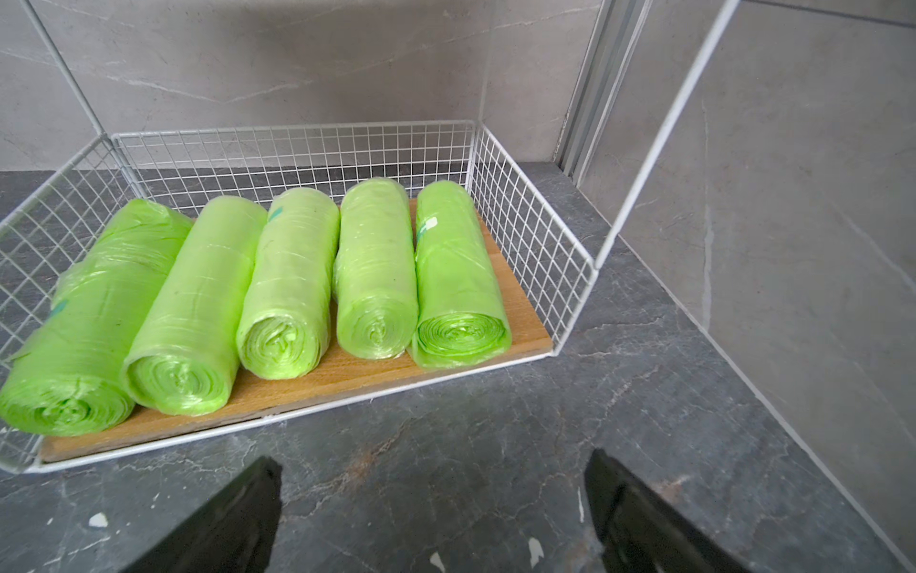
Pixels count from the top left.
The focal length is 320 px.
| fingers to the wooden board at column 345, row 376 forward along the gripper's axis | 8.9 cm |
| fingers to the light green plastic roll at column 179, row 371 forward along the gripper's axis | 5.7 cm |
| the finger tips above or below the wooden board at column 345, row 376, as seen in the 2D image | Below |
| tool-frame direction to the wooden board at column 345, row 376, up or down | Down |
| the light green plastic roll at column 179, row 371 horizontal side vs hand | Left |
